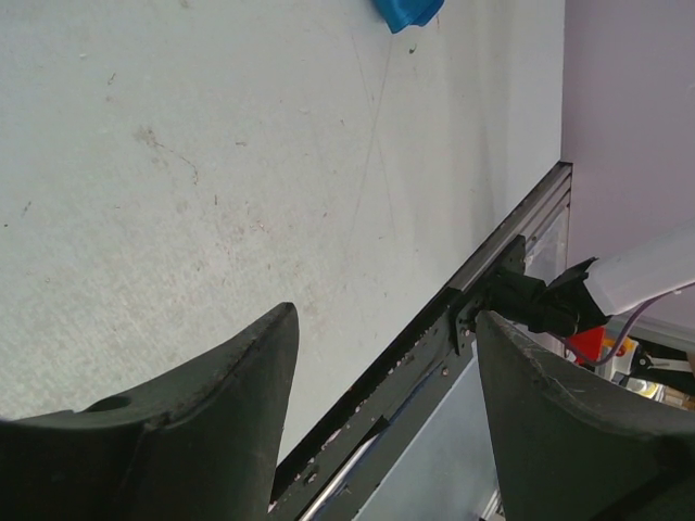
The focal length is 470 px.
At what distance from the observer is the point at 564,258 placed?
2.786 ft

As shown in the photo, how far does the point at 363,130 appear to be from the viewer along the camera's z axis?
14.44 inches

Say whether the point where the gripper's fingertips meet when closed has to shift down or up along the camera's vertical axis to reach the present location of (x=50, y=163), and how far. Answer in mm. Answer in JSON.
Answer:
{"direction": "up", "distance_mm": 62}

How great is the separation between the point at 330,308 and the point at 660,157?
59.3 centimetres

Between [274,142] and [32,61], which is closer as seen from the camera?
[32,61]

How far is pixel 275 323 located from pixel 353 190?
0.26 m

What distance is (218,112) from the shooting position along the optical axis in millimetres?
273

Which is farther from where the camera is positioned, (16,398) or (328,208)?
(328,208)

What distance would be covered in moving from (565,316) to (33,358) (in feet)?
1.62

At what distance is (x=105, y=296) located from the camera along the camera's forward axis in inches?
9.89

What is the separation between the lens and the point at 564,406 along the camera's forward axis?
0.07m

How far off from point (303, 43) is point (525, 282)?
0.40 meters

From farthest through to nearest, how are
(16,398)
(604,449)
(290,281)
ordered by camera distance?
(290,281)
(16,398)
(604,449)

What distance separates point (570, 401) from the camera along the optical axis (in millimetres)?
72

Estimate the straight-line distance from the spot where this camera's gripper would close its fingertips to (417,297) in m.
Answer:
0.34

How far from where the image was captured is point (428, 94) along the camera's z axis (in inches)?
16.52

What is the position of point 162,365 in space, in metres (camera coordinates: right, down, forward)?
(-0.108, 0.062, 0.283)

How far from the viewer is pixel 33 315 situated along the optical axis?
0.23m

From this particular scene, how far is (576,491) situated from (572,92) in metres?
0.77

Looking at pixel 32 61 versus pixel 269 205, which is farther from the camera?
pixel 269 205

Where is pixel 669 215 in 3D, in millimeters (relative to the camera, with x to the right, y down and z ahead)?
(514, -72, 696)

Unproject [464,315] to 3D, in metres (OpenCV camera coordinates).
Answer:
(0.141, 0.066, 0.552)

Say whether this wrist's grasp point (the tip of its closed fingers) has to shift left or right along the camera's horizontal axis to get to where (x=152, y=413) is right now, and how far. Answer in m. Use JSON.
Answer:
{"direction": "left", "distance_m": 0.041}

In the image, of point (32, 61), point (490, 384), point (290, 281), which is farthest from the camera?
point (290, 281)

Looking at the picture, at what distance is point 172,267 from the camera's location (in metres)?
0.27

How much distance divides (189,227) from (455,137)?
0.30 meters

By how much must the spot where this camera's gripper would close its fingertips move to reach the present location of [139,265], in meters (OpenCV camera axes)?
(-0.123, -0.016, 0.111)
